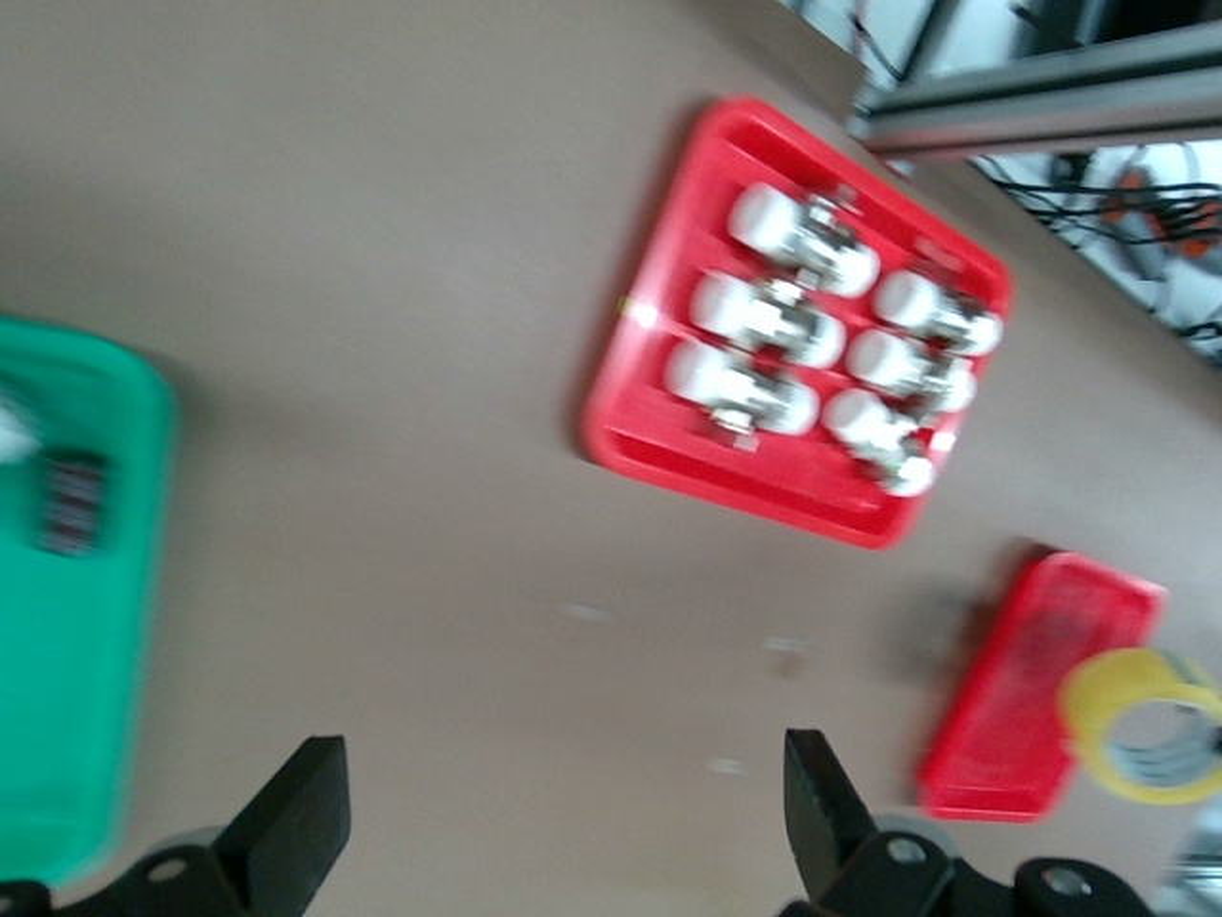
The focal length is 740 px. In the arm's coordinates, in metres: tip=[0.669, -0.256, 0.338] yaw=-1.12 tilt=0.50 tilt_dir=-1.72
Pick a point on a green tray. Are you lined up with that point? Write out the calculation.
Green tray: pixel (73, 612)
Going straight down, the gripper lands at: (371, 392)
Gap right in the image ≈ -0.182 m
Gap up in the image ≈ -0.107 m
Image right, in the arm's axes = (cos(yaw), sin(yaw)) = (cos(-1.12), sin(-1.12)) = (0.436, -0.900)
Image up, in the arm's axes = (-sin(yaw), cos(yaw)) = (0.900, 0.436)
Move = gap right × image right + gap up × image up = -0.182 × (0.436, -0.900) + (-0.107) × (0.900, 0.436) = (-0.176, 0.117) m
Target = tip + move = (0.669, -0.256) + (-0.176, 0.117) = (0.493, -0.139) m
Distance to move = √((-0.176)² + 0.117²) = 0.211 m
Lined up (within 0.02 m)? 0.211 ≥ 0.02, so no
